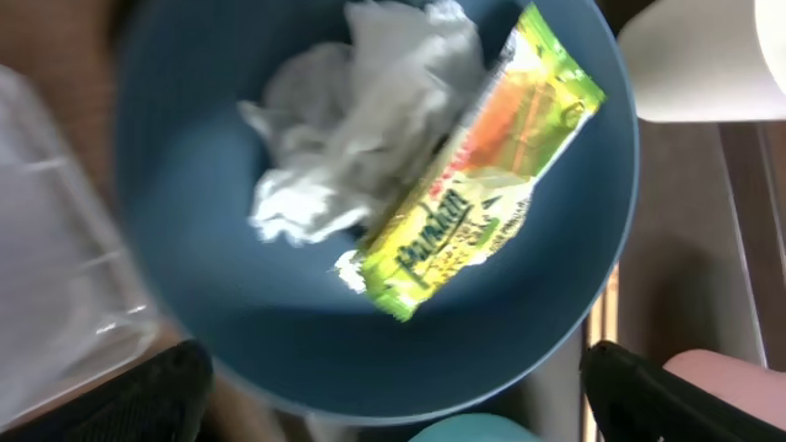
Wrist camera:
Given that the yellow-green wrapper won't move, must the dark blue plate at column 246, row 332 go left or right to reach it?
=> right
Toward which side of the frame must the crumpled white tissue be moved to get to the yellow-green wrapper? Say left or right.
=> right
If the camera-carrying gripper advances 16 centimeters, do the fingertips travel past the point even with the yellow-green wrapper? (yes/no)
=> yes
Tell me whether the dark blue plate at column 246, row 332 needs to go down or up in the image to reach the yellow-green wrapper.
=> up
The dark blue plate at column 246, row 332 won't move. To reach it, does the crumpled white tissue go up or down in the image?
=> down
